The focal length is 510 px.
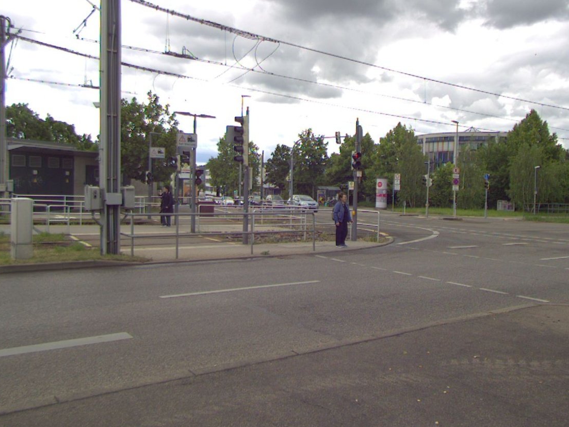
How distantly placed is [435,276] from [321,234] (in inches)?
322

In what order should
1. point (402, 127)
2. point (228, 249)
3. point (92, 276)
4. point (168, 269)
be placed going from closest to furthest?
point (92, 276), point (168, 269), point (228, 249), point (402, 127)

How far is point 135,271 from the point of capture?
9182 mm

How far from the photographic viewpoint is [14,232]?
9962mm

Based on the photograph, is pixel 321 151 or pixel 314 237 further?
pixel 321 151

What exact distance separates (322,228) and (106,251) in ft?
37.0

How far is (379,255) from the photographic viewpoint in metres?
12.4

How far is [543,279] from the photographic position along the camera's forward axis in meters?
9.39

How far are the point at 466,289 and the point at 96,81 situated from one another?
837 cm

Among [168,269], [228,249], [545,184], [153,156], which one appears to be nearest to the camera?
[168,269]

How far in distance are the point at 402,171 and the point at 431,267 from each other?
53.8m

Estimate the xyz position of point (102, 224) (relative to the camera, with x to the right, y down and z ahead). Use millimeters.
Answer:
(-3978, 234, 10994)

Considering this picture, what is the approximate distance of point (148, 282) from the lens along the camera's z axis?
8.31 meters

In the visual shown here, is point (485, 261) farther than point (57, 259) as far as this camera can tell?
Yes

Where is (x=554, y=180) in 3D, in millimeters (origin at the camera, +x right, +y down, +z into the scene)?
(30436, -3607, 58178)

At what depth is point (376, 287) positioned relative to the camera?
326 inches

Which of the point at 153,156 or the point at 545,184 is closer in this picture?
the point at 153,156

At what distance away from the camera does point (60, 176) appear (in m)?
30.3

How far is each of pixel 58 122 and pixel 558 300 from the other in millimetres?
59139

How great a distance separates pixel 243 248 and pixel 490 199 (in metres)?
60.8

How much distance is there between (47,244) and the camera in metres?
13.3

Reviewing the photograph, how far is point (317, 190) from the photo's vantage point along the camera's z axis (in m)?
74.5

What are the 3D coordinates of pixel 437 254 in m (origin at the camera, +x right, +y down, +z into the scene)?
(3.86, 0.98, 13.00)
